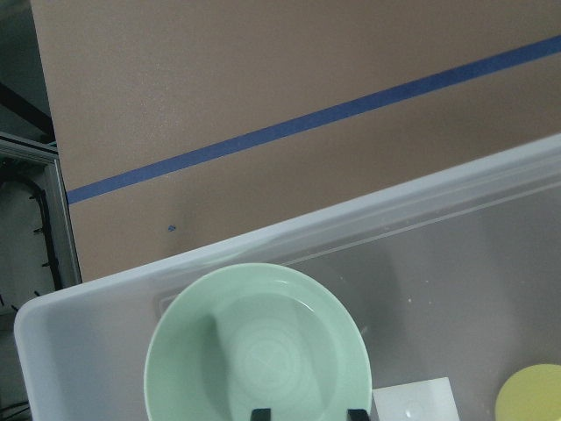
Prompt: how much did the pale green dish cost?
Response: i can't tell its price from a photo.

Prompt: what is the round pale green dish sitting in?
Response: it's sitting in a whitish translucent plastic bin.

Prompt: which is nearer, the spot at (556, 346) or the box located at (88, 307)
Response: The spot at (556, 346) is the nearer one.

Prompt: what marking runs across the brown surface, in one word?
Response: stripe

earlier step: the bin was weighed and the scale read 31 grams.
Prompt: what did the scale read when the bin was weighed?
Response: 31 grams

